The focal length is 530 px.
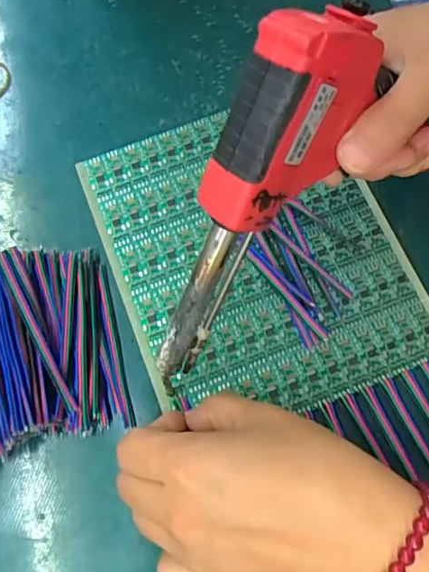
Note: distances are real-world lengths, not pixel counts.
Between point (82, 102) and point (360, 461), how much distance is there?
0.278 m

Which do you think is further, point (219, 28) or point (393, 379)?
point (219, 28)

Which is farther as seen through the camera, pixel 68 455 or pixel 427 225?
pixel 427 225

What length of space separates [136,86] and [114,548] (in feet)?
0.921

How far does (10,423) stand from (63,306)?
6.8cm

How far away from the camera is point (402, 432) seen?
283 mm

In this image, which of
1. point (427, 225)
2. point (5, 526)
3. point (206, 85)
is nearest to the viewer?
point (5, 526)

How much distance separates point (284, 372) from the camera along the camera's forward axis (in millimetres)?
296

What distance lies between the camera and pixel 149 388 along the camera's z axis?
29.6 cm

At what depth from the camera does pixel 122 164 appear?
334 mm

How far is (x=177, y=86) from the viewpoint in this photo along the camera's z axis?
1.153 feet

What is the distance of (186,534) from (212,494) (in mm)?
21

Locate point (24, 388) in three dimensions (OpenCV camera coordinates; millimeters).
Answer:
(-98, 53, 273)

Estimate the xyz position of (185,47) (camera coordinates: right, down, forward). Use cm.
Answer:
(-2.0, -16.6, 36.0)

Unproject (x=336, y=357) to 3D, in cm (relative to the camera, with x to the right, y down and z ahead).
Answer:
(6.8, 4.0, 29.7)

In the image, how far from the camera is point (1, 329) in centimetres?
27.9

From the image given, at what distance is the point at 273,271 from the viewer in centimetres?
30.4

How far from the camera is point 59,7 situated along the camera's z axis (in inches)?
14.46

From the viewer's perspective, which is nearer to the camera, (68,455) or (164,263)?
(68,455)

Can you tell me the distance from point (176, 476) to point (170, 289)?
0.399ft

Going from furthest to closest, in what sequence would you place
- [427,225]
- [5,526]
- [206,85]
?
[206,85]
[427,225]
[5,526]

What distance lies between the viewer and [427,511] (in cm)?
20.0

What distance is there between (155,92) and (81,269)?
13.5cm
